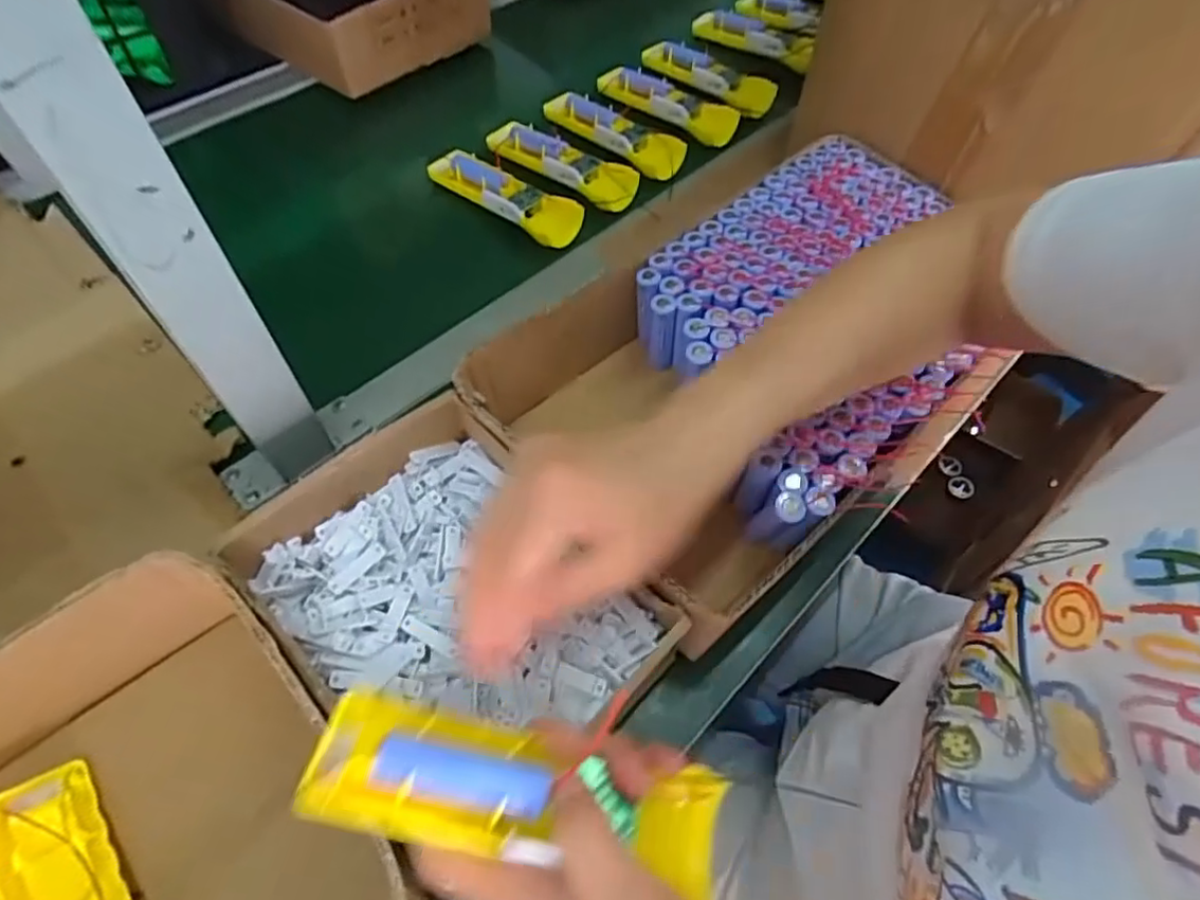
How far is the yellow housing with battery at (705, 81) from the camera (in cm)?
71.6
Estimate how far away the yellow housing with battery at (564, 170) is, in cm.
62.7
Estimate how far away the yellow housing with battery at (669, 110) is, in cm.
69.5
